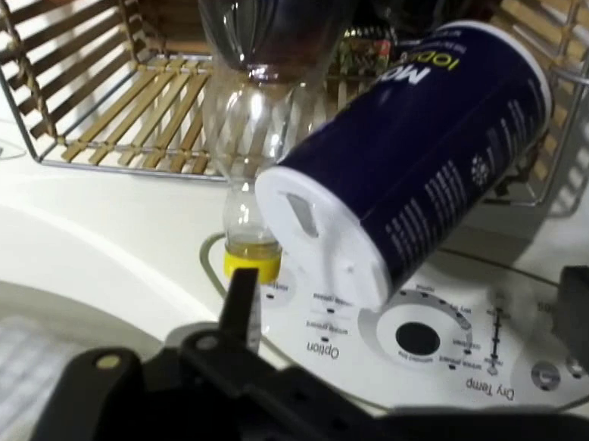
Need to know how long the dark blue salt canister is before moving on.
It comes to about 16.0 centimeters.
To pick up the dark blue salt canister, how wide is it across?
Maybe 7.7 centimeters.
